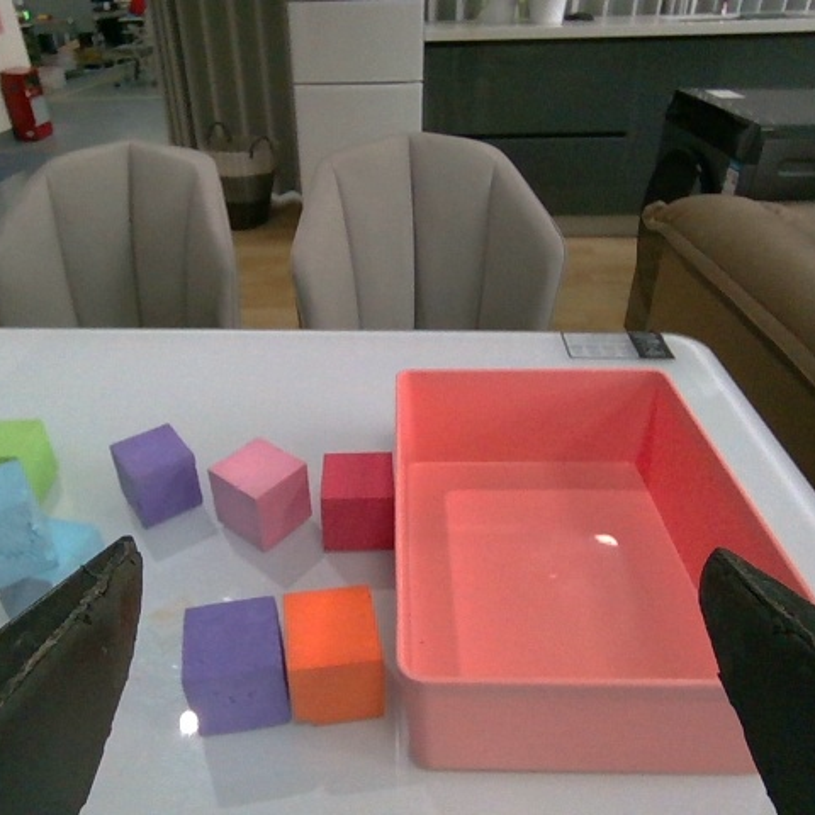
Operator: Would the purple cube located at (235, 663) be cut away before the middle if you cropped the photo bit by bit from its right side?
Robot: no
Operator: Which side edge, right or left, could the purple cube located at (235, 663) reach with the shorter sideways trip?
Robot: left
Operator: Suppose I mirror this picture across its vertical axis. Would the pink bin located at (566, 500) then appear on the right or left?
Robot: left
